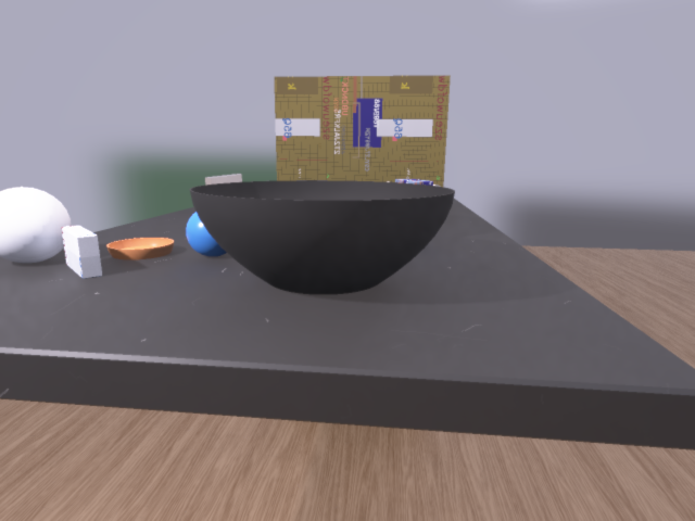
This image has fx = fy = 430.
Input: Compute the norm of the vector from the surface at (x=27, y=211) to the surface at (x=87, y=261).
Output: ~76 mm
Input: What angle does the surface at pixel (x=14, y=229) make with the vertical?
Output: ~3°
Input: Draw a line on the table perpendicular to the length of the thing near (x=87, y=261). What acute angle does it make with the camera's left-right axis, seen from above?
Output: ~43°
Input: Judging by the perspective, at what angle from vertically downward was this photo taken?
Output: ~76°
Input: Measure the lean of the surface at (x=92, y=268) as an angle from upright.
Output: ~0°
